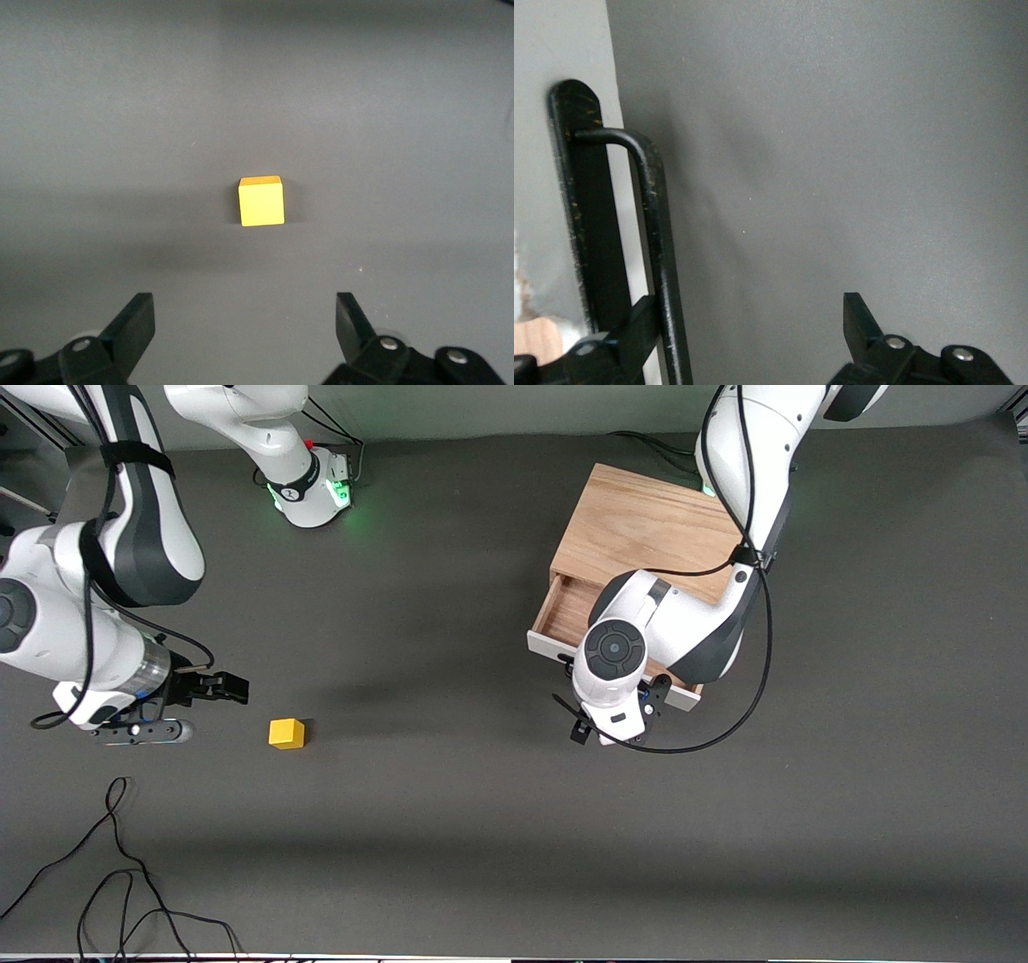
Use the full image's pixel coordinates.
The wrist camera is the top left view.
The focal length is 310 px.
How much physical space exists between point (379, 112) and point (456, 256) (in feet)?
0.770

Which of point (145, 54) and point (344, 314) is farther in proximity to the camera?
point (145, 54)

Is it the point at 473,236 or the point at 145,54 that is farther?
the point at 473,236

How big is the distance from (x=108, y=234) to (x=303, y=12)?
37.6 centimetres

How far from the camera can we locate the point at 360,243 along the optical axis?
0.428 meters

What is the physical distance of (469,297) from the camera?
1.475 ft

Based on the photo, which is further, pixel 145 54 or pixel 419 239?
pixel 419 239

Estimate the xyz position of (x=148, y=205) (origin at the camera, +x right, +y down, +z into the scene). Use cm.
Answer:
(-14.7, 1.5, 41.1)

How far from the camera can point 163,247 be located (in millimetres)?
425

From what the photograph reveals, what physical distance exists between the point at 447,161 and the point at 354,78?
6.50 inches

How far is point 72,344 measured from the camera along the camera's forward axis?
4.18 inches

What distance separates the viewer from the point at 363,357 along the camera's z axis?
0.099 m

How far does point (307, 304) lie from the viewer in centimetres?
44.8

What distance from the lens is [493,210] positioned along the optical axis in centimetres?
42.0

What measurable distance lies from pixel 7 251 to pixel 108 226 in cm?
14.7

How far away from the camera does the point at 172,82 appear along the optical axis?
0.377 meters

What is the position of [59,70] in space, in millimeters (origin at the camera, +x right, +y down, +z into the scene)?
(-241, -149, 372)
